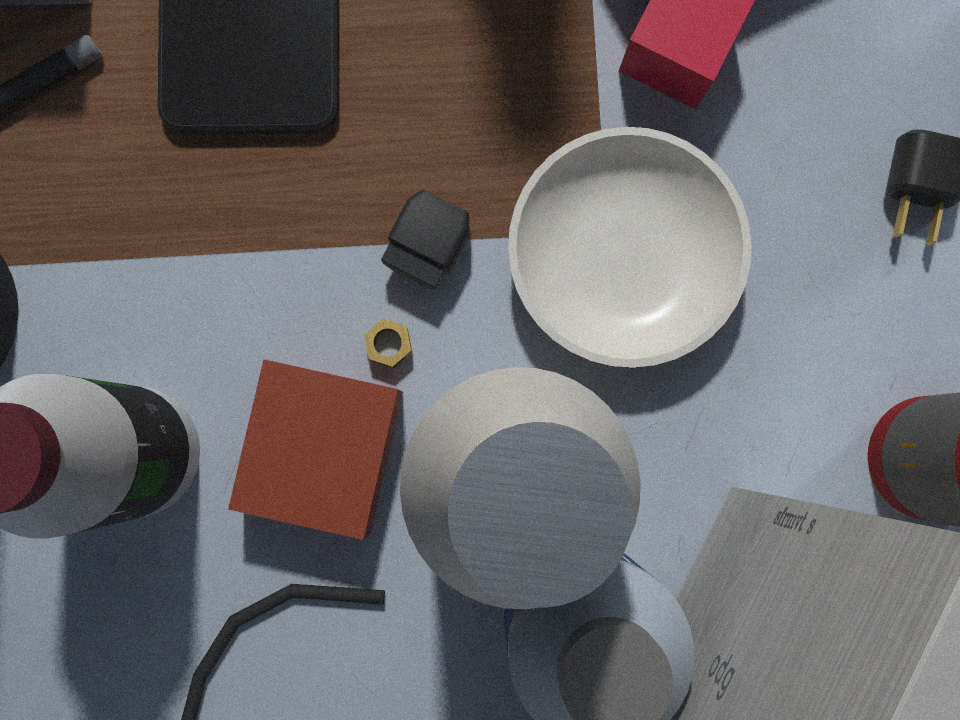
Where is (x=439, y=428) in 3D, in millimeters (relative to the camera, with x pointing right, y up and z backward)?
(-10, -16, -252)

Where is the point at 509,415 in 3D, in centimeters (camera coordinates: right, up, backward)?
(0.6, -1.2, -23.3)

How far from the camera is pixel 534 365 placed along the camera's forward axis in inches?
16.04

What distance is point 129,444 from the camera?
326 millimetres

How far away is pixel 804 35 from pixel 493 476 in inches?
12.12

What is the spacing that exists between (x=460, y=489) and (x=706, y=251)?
0.25 meters

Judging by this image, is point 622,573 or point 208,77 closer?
point 622,573

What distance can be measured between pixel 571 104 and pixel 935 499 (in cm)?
19.4

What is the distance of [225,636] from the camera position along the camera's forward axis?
0.40 metres

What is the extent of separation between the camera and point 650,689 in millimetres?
284

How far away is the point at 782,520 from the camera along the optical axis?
32.3cm

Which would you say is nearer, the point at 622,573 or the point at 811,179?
the point at 622,573

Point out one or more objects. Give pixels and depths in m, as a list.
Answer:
- bottle (603, 652): 0.285 m
- plug (925, 176): 0.393 m

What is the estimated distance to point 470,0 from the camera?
41.7 cm

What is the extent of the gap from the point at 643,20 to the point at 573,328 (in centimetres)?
11.3

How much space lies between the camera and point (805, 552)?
0.29 metres

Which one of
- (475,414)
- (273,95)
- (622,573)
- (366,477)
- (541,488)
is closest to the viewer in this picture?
(541,488)

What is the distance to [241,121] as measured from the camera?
40.6 centimetres
